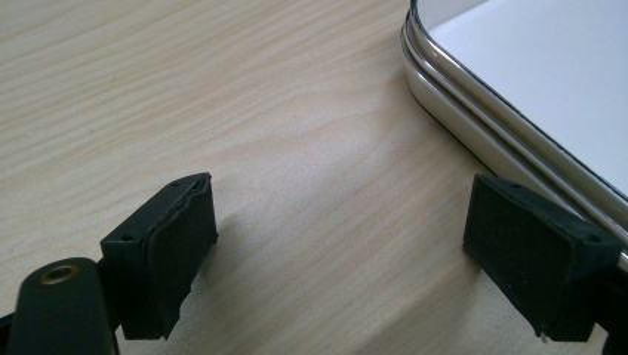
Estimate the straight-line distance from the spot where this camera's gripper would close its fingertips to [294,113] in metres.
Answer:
0.039

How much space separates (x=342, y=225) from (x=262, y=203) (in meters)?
0.028

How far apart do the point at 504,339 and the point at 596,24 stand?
147 mm

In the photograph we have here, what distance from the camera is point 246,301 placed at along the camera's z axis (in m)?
0.094

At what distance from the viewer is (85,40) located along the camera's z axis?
0.145 metres

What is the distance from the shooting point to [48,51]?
0.143 meters

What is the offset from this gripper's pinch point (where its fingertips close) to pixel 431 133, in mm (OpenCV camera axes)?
(35, -24, 8)

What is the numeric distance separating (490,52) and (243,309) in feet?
0.457

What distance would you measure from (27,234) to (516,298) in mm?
142

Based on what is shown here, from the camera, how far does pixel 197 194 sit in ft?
0.271

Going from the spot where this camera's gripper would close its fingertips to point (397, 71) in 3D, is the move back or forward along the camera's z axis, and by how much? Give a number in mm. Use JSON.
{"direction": "forward", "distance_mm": 22}

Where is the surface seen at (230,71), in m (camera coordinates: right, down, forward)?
(-0.036, -0.045, 0.136)

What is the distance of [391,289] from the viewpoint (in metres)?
0.095

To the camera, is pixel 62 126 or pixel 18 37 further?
pixel 18 37

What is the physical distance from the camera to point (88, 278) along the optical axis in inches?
2.36

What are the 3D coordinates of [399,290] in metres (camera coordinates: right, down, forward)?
(0.025, 0.033, 0.095)

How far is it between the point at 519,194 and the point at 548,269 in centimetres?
1.9

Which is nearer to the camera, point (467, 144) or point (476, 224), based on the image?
point (476, 224)

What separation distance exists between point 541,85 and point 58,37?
21.1cm

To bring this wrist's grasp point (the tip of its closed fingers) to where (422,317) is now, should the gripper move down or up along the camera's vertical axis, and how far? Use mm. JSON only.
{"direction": "down", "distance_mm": 33}

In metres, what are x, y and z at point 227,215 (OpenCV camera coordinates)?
(-0.029, 0.012, 0.106)

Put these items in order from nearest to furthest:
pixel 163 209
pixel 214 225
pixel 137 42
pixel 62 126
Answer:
pixel 163 209, pixel 214 225, pixel 62 126, pixel 137 42

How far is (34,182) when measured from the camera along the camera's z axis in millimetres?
112

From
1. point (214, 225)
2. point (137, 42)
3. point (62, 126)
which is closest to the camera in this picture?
point (214, 225)

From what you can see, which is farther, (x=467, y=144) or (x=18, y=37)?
(x=18, y=37)

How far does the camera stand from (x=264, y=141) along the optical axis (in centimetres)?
12.0

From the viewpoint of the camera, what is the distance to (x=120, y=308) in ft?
0.216
